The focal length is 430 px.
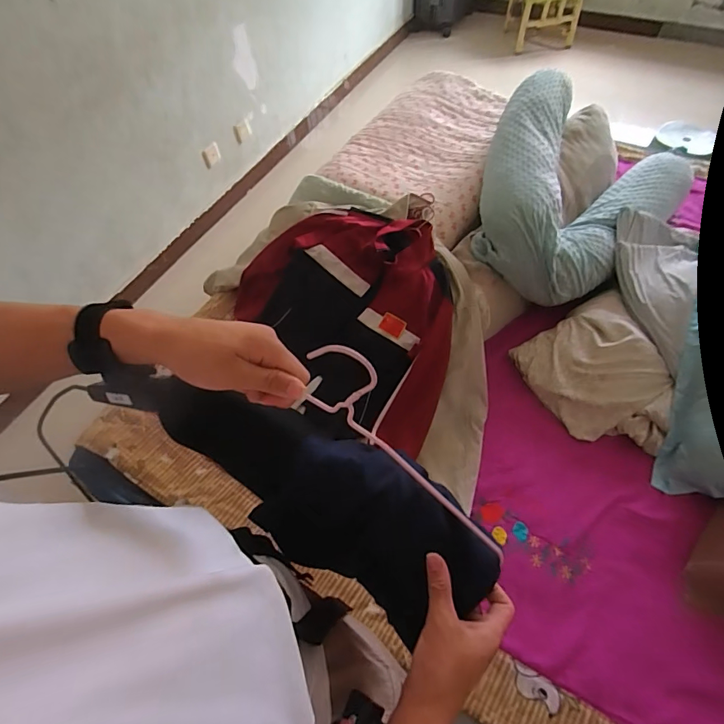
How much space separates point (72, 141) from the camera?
1552mm

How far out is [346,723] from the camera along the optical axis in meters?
0.39

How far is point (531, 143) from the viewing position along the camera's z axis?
1172mm

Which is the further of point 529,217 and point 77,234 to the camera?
point 77,234

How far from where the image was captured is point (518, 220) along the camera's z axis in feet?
3.57

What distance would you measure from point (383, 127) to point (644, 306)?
3.525 feet

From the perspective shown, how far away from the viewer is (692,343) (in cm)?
102.3

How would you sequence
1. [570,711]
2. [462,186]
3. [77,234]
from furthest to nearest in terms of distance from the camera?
[77,234]
[462,186]
[570,711]

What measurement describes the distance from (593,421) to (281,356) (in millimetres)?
940

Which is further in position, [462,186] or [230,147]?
[230,147]

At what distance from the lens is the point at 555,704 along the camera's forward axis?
790 mm

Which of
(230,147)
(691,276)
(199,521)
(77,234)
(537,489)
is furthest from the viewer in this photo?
(230,147)

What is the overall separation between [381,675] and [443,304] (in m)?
0.77

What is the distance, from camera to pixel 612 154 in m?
1.35

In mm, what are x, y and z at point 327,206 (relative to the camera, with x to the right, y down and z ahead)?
(-100, -446, 1224)

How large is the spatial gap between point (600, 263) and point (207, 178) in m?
1.79

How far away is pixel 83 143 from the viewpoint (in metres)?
1.58

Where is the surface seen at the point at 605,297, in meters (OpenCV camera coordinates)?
(0.655, -0.174, 1.150)

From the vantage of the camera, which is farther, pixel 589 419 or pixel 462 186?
pixel 462 186

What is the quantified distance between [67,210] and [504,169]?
5.189 feet

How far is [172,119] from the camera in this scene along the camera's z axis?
1.85 metres

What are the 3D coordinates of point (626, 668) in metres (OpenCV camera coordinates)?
(0.500, 0.581, 0.810)

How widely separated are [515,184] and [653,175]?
505 millimetres
